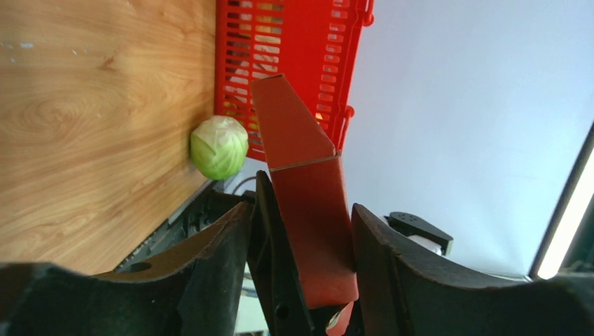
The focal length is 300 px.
Out of the cabbage and the paper box @ <309, 202>, the one positioned closer to the gripper's fingertips is the paper box.
The sideways direction that takes the gripper toward the basket @ <293, 42> is left.
Pushing the basket @ <293, 42> to the paper box @ <309, 202> moves it, in depth from the camera, closer
In image terms, the vertical direction the paper box @ <309, 202> must move to reach the basket @ <293, 42> is up.
